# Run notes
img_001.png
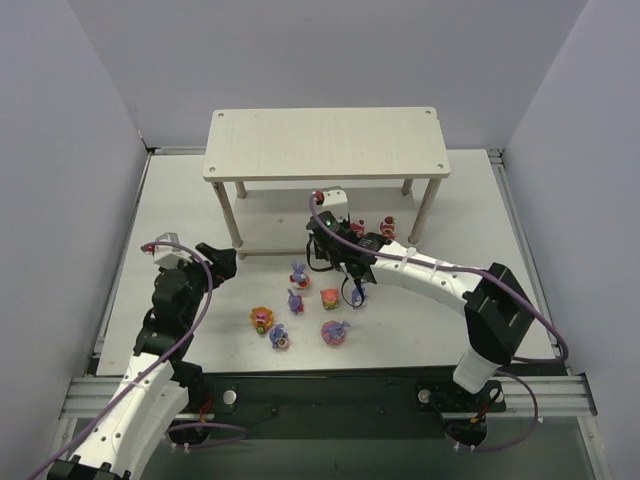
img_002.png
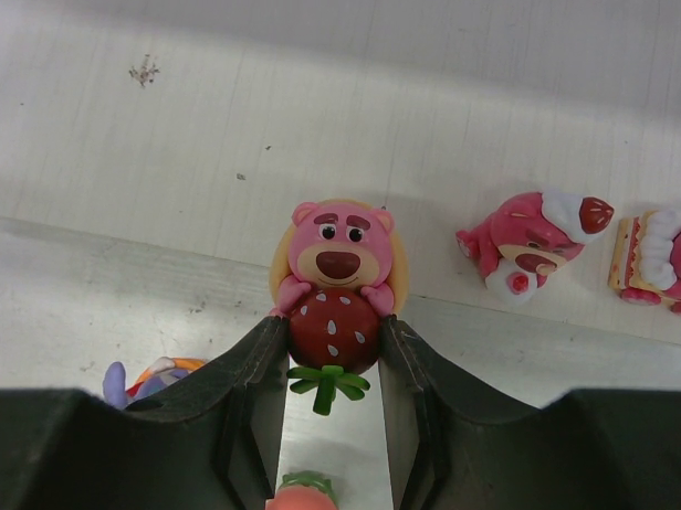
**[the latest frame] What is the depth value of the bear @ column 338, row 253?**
The depth is 14.2 cm.

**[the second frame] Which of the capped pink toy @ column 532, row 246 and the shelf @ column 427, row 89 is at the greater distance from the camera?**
Farther: the shelf

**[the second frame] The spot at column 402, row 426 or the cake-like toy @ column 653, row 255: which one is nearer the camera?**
The spot at column 402, row 426 is closer.

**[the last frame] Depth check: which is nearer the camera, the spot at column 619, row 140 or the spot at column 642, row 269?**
It's the spot at column 642, row 269.

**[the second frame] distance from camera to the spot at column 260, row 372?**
The depth is 9.4 cm.

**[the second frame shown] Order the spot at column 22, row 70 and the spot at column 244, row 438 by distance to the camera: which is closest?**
The spot at column 244, row 438, I think.

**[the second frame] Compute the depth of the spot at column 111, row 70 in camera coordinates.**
It's roughly 22.7 cm from the lens.

